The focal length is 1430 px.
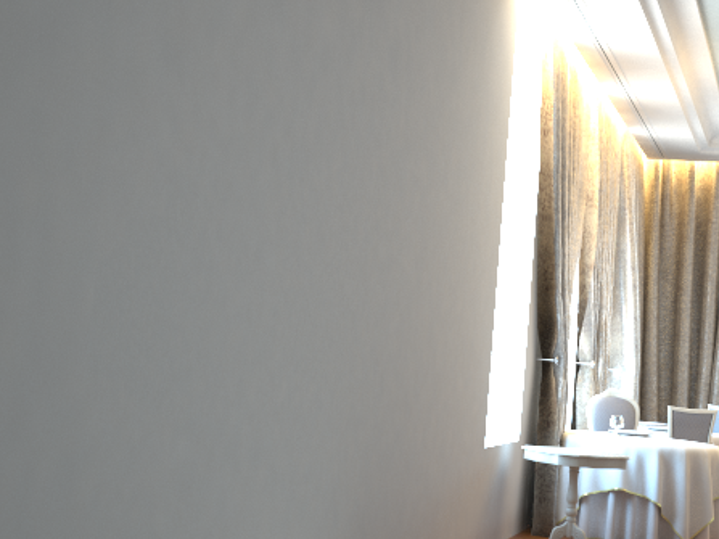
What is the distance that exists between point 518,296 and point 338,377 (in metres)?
5.05

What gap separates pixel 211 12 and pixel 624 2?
577cm

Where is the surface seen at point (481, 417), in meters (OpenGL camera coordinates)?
(0.87, -1.05, -10.21)

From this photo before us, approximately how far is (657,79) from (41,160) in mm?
9671

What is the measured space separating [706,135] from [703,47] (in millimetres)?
4174

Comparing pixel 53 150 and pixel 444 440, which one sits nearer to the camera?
pixel 53 150

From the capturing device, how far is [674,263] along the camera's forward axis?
1788cm

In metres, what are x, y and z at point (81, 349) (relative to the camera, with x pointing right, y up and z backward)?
(-0.86, -0.25, -4.41)

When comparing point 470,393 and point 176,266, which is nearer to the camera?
point 176,266

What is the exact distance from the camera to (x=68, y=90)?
166 inches

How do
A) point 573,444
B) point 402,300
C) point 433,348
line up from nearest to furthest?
point 402,300 < point 433,348 < point 573,444

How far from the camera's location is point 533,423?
12.3 m

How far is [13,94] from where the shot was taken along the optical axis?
154 inches

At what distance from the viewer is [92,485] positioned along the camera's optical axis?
14.9 feet

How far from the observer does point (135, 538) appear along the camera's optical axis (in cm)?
488

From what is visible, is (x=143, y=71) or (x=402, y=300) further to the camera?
(x=402, y=300)

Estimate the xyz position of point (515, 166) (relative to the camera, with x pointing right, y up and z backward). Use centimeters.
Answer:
(130, 86, -1186)

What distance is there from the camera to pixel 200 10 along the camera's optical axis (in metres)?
5.07

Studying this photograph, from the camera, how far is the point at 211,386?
542 cm

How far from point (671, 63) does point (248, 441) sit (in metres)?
7.78

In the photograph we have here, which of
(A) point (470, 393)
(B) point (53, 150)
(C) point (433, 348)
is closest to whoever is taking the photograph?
(B) point (53, 150)

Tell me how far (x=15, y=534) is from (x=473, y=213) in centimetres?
582

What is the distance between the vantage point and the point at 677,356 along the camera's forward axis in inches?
689
